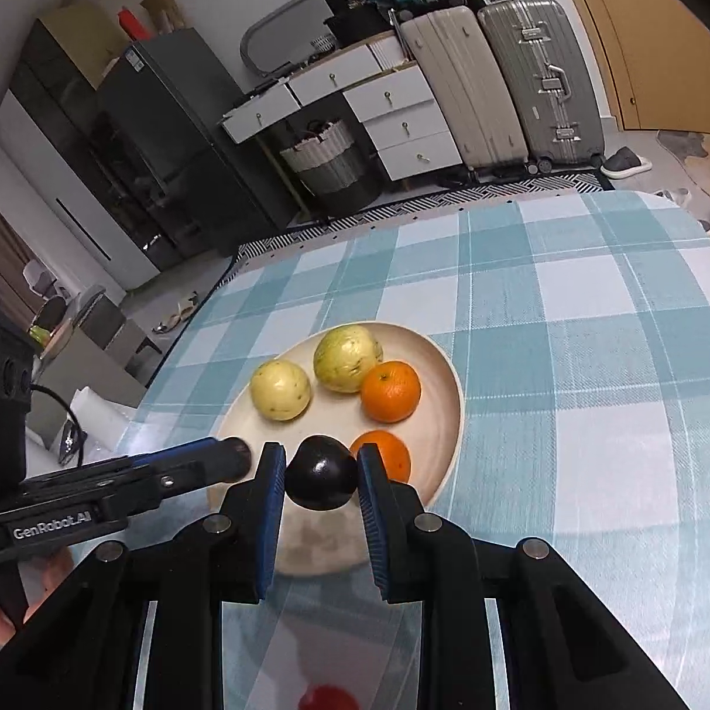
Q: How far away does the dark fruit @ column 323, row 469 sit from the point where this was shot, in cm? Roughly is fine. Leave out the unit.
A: 12
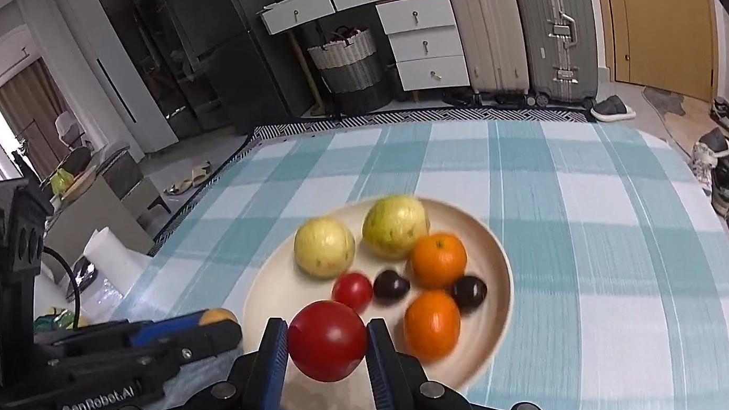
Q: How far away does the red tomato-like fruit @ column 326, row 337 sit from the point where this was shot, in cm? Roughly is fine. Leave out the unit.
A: 11
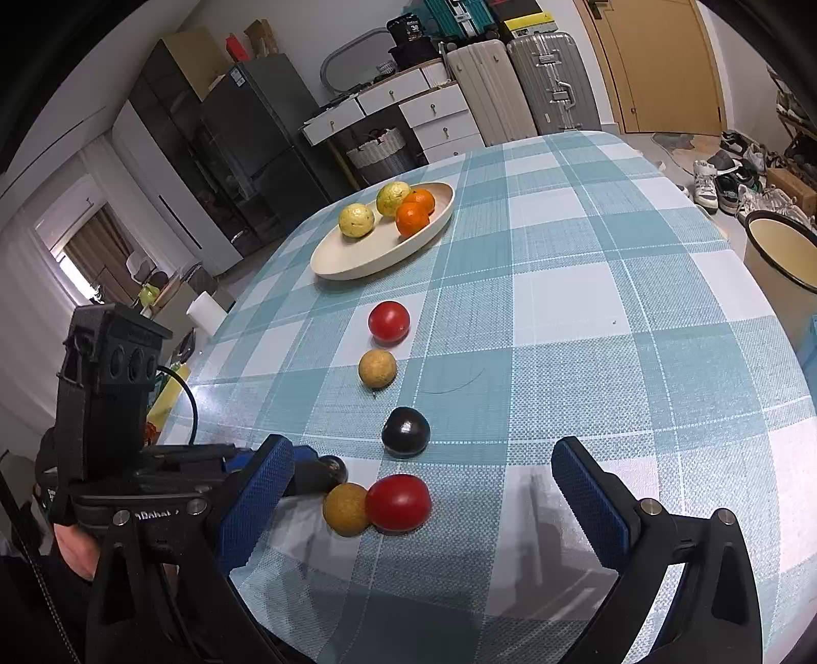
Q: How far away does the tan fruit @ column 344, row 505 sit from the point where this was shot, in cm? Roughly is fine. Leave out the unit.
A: 14
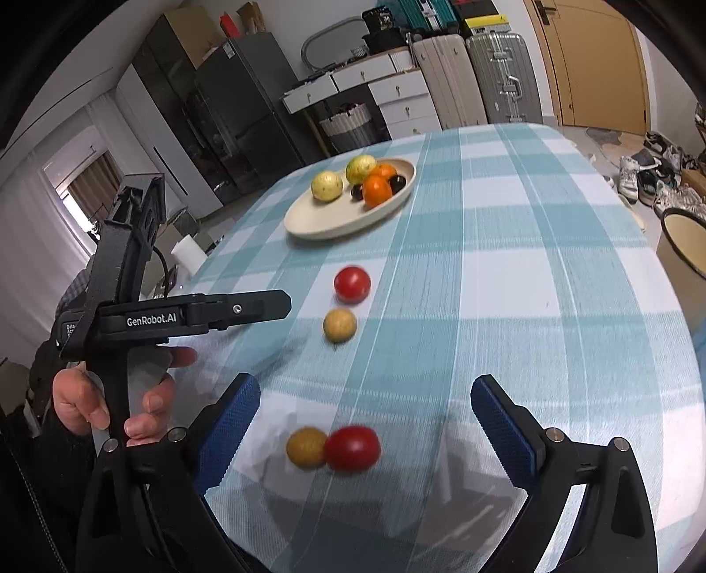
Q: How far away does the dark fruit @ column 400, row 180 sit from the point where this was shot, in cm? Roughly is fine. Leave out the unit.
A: 32
